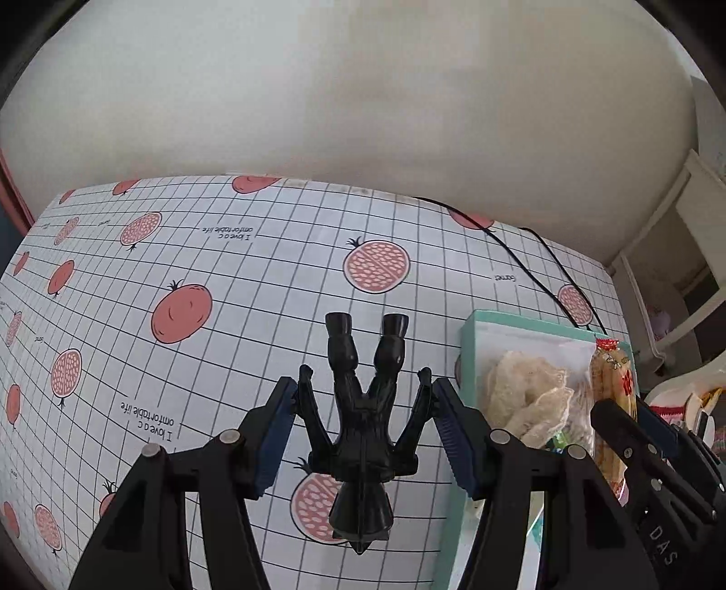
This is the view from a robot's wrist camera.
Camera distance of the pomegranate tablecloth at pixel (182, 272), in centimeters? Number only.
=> 25.1
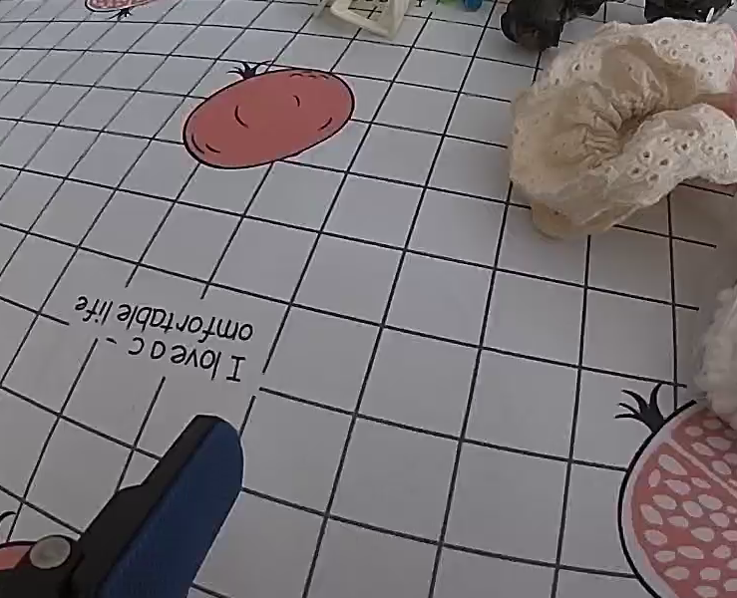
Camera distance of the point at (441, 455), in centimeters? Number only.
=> 15.8
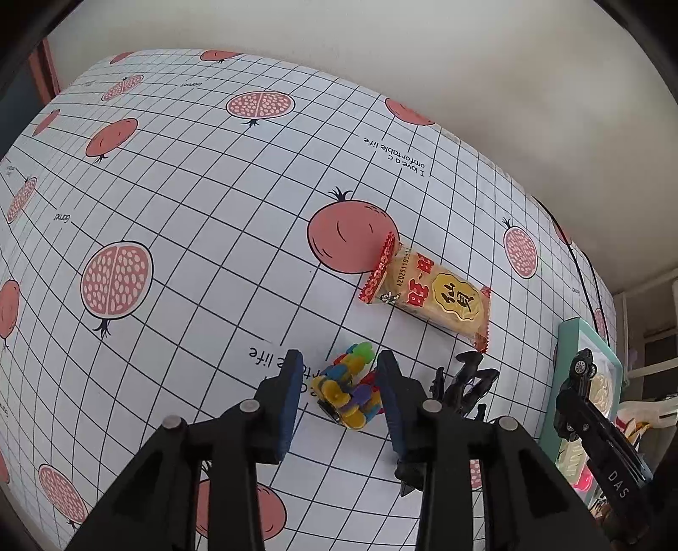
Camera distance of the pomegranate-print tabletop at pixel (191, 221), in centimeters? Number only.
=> 16.2
